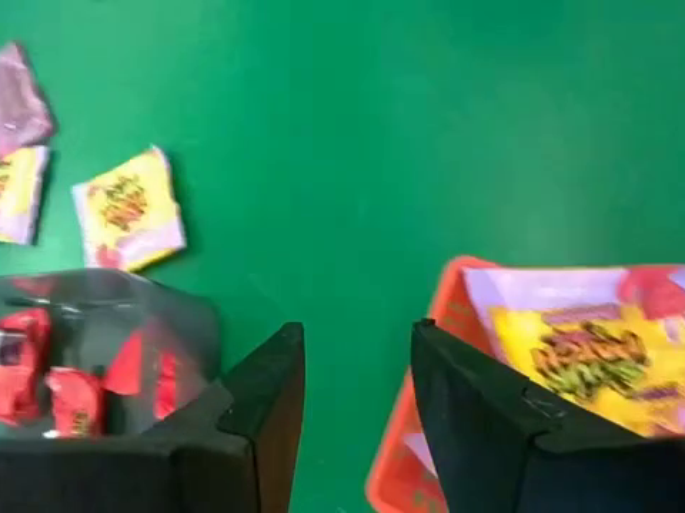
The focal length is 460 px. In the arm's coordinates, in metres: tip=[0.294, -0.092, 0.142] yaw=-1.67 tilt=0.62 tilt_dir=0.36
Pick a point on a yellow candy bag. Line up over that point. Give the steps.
Yellow candy bag: pixel (598, 346)
Spot straight below the gripper: (420, 347)
Offset right in the image ≈ 0.071 m
Offset up in the image ≈ -0.001 m
Image right, in the arm's axes = (cos(yaw), sin(yaw)) = (cos(-1.67), sin(-1.67)) = (-0.099, -0.995)
Image up, in the arm's axes = (-sin(yaw), cos(yaw)) = (0.995, -0.099)
Move = offset right · image right + offset up · image up = 0.071 · (-0.099, -0.995) + (-0.001) · (0.995, -0.099) = (-0.008, -0.071) m
Target = tip + move = (0.294, -0.092) + (-0.008, -0.071) = (0.286, -0.163) m
Length of the move = √((-0.008)² + (-0.071)²) = 0.071 m
Lined up already (within 0.02 m)? 0.071 ≥ 0.02, so no
